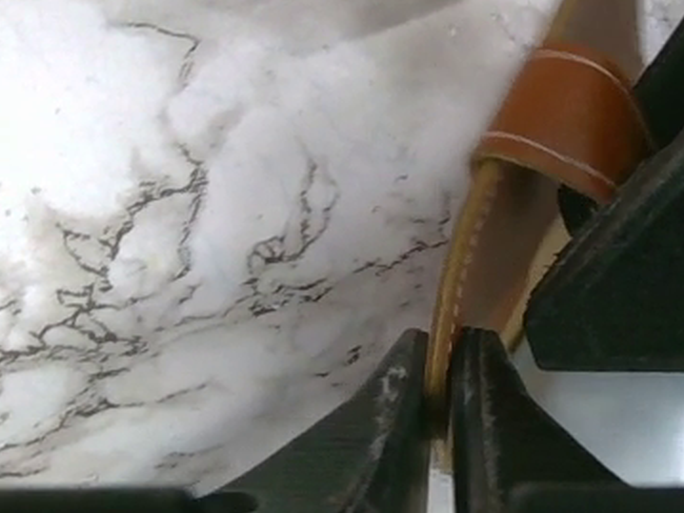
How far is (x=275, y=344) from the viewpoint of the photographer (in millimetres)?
184

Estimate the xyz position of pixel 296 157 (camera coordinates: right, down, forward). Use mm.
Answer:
(-9, -22, 186)

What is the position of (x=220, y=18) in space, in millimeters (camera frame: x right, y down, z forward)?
(-25, -51, 183)

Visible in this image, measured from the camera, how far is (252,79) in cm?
18.4

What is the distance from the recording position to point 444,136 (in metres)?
0.193

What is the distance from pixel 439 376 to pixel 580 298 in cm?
2.4

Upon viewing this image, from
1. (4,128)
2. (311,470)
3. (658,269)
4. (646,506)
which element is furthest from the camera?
(4,128)

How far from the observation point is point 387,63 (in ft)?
0.625

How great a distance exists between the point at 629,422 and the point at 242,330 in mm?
92

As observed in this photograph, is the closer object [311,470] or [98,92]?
[311,470]

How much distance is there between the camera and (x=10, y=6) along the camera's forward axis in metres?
0.175

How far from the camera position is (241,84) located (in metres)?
0.184

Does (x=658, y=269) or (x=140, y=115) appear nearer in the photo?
(x=658, y=269)

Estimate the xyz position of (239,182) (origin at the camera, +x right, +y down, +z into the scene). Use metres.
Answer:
(-0.021, -0.016, 0.183)

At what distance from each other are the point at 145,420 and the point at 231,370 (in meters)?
0.019

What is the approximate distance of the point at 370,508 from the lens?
74 millimetres

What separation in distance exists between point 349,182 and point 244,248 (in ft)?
0.090

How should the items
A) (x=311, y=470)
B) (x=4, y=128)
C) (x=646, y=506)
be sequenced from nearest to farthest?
(x=646, y=506) < (x=311, y=470) < (x=4, y=128)

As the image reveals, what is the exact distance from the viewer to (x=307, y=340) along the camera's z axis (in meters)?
0.185

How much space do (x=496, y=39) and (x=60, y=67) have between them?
0.315 feet

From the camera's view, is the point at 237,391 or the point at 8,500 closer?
the point at 8,500

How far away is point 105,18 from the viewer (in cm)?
17.9
